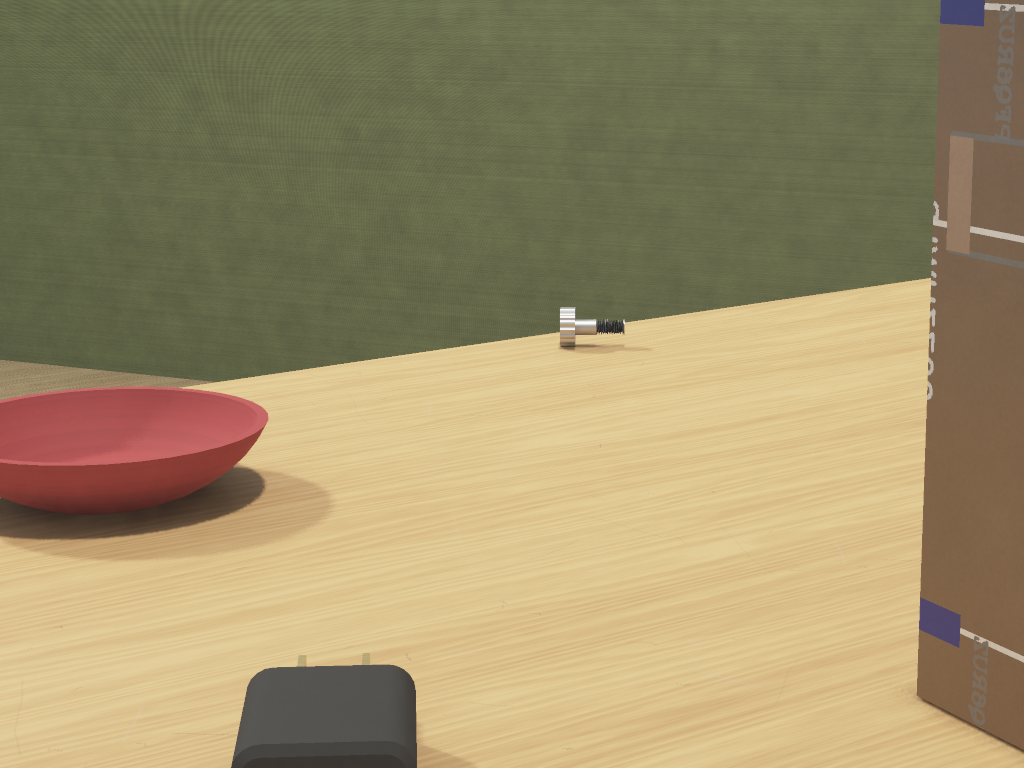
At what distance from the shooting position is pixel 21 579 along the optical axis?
1.653 ft

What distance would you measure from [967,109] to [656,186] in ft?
12.728

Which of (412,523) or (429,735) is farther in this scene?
(412,523)

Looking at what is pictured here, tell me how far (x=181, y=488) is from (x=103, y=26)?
14.337 feet

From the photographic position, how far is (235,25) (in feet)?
15.104

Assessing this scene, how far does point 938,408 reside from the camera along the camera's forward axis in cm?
40.5

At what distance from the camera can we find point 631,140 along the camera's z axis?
4250 millimetres

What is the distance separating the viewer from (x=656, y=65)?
419.4cm

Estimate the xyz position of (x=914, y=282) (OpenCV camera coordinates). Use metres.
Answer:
(0.171, -0.043, 0.893)

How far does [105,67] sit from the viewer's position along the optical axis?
188.07 inches

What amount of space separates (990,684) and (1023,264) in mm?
82

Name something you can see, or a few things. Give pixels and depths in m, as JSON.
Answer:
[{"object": "bolt", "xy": [584, 327], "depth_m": 0.763}]

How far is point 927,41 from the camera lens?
12.951 feet

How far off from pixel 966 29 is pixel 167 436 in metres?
0.297

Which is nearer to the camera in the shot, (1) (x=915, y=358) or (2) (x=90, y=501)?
(2) (x=90, y=501)

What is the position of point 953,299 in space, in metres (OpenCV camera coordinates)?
(0.084, -0.016, 0.398)

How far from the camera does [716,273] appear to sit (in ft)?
13.870

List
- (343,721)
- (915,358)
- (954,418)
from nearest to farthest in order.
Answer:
(343,721) → (954,418) → (915,358)
